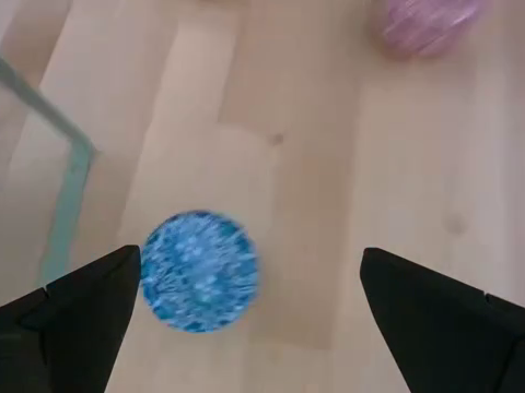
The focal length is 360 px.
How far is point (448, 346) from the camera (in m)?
0.071
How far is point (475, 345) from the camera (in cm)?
6.5
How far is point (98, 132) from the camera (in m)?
0.257
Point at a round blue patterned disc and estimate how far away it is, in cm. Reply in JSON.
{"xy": [196, 271], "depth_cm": 18.0}
